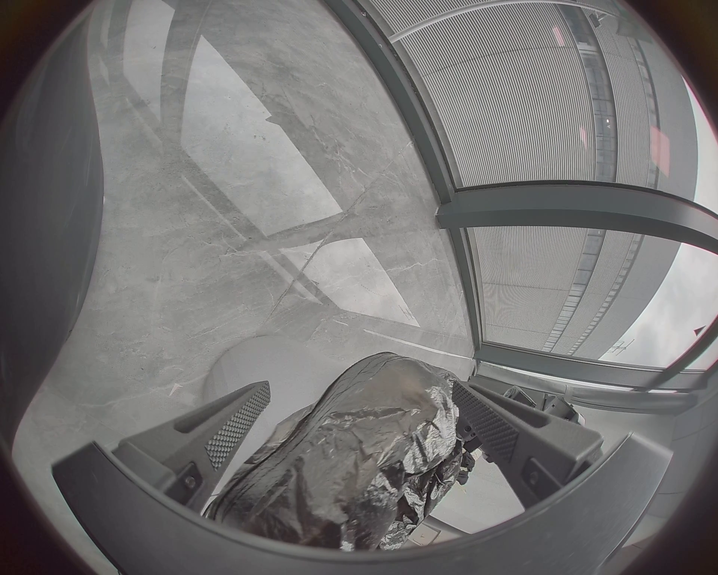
[request] Can you tell if the surface at (x=447, y=267) is more than 40 cm away from the camera?
[reply] Yes
[request] how far away is the surface at (x=439, y=183) from the camera in this shot
I need it in centimeters.
[reply] That's 61.6 cm.
[request] Check whether the surface at (x=342, y=263) lies at a greater depth than the surface at (x=297, y=176).
[reply] Yes
